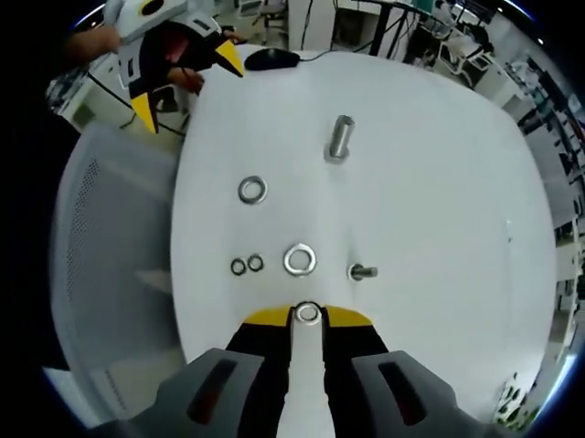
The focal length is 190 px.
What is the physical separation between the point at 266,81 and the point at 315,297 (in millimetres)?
358

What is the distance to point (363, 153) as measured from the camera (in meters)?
0.242

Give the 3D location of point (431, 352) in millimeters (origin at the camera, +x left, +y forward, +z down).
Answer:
(-182, 174, 179)

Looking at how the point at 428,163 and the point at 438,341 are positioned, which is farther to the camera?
the point at 428,163

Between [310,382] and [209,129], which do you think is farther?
[209,129]

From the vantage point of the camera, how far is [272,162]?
23.7 cm

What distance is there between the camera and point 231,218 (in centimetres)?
21.9

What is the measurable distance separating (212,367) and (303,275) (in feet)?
0.526

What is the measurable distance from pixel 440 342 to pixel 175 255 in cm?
37.5

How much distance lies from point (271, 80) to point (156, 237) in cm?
32.3

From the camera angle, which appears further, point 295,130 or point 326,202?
point 295,130

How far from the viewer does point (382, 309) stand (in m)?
0.193

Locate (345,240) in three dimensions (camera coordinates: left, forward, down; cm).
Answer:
(-5.1, 21.3, 2.0)

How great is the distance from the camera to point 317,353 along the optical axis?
181mm

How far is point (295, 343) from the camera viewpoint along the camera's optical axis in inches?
7.27

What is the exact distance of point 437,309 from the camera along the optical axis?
0.622 feet

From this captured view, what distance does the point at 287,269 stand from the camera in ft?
0.672
